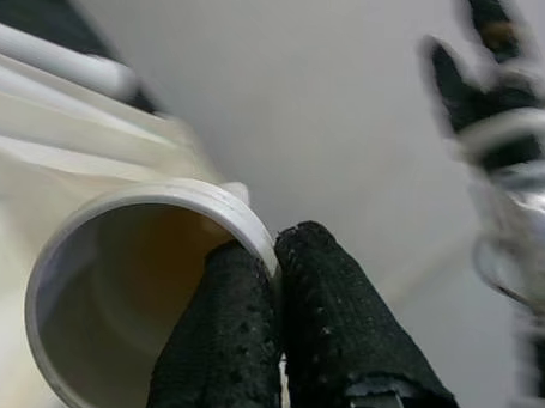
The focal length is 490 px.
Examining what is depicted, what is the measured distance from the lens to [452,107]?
33.1cm

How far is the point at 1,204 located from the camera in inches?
10.97

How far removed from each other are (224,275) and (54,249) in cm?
3.0

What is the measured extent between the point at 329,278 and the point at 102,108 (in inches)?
17.02

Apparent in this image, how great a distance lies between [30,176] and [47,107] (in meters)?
0.086

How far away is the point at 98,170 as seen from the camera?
15.86 inches

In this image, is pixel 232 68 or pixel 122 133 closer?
pixel 122 133

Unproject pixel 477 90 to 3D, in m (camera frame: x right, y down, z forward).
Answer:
(0.131, -0.073, 0.324)

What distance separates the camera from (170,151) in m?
0.573

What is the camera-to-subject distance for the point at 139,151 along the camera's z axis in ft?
1.598

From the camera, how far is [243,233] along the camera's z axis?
82mm

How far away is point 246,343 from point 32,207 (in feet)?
0.892

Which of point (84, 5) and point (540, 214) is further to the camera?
point (84, 5)

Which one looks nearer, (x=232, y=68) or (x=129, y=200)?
(x=129, y=200)

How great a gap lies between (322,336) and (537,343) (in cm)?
29.8

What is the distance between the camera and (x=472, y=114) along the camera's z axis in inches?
12.74

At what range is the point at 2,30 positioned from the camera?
389mm

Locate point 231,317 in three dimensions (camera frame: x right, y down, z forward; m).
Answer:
(-0.006, 0.015, 0.064)

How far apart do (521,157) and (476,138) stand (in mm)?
29

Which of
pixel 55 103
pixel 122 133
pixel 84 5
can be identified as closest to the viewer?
pixel 55 103

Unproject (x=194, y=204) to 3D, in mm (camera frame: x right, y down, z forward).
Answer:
(-13, 0, 83)

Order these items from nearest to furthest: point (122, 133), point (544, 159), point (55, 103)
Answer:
point (544, 159) → point (55, 103) → point (122, 133)

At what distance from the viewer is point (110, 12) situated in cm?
80.5
